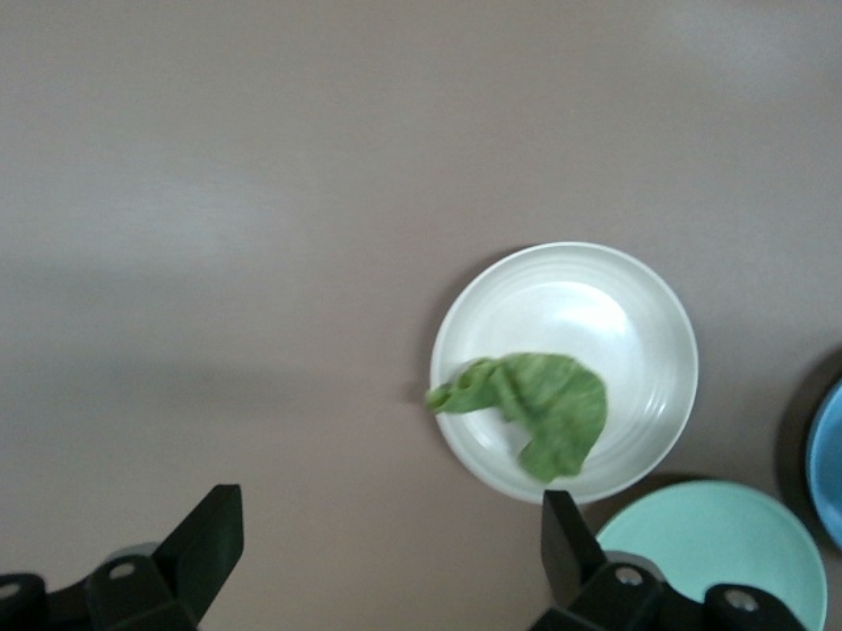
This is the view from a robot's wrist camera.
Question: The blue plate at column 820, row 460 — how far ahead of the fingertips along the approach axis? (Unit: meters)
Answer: 0.226 m

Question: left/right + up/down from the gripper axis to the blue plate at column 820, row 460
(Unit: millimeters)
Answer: Right by 318 mm, then down by 67 mm

